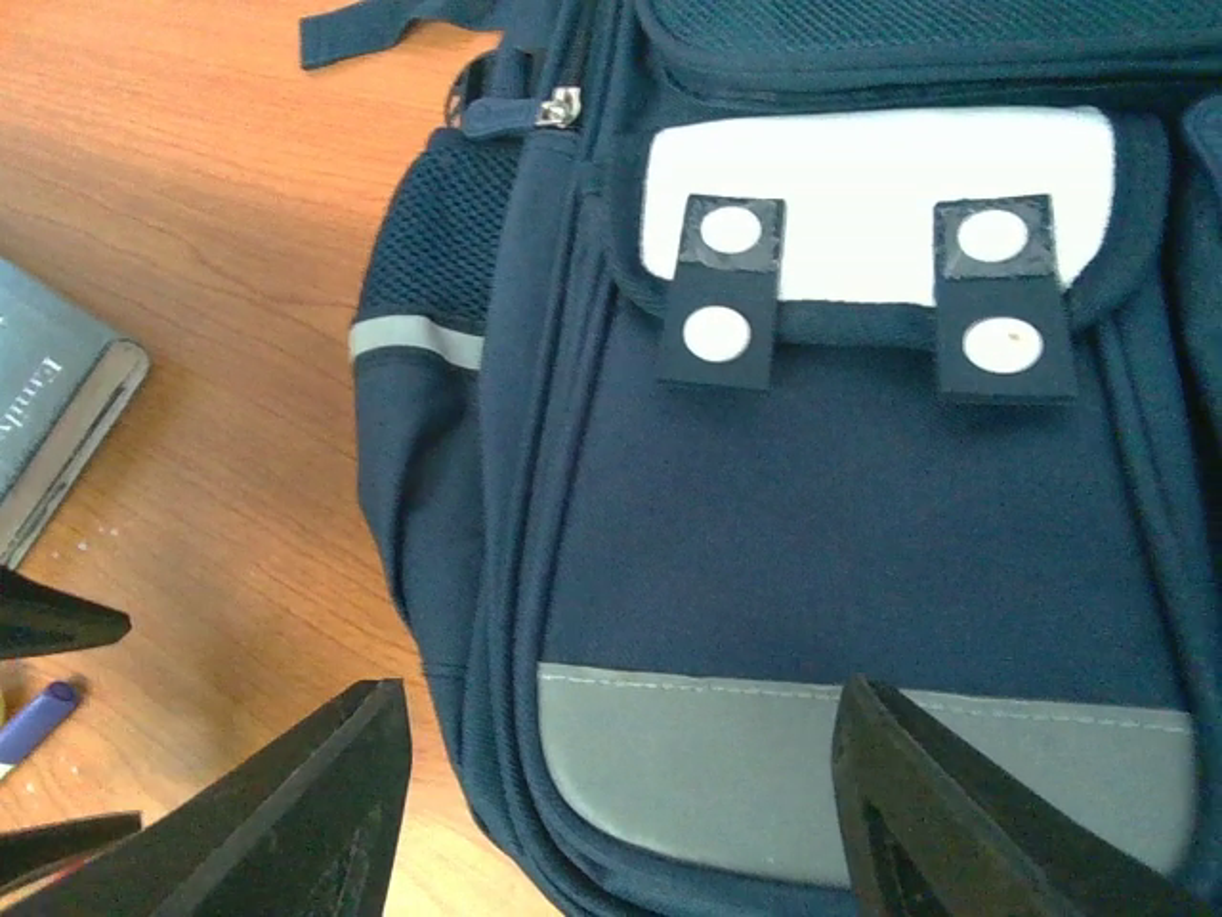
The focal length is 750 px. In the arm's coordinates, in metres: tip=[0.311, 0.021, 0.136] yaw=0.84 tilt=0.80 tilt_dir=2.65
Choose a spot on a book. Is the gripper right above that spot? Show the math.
Book: pixel (69, 371)
Where the gripper would land: (681, 718)
Error right in the image ~ -0.245 m
Error up in the image ~ 0.121 m
Image right, in the arm's axes = (cos(yaw), sin(yaw)) = (cos(0.84), sin(0.84)) = (0.667, 0.745)
Image up, in the arm's axes = (-sin(yaw), cos(yaw)) = (-0.745, 0.667)
Move = error right * image right + error up * image up = -0.245 * (0.667, 0.745) + 0.121 * (-0.745, 0.667) = (-0.254, -0.102) m
Goal = tip + move = (0.311, 0.021) + (-0.254, -0.102) = (0.057, -0.081) m
Distance to move = sqrt((-0.254)**2 + (-0.102)**2) = 0.274 m
Lined up (within 0.02 m)? 0.274 >= 0.02, so no
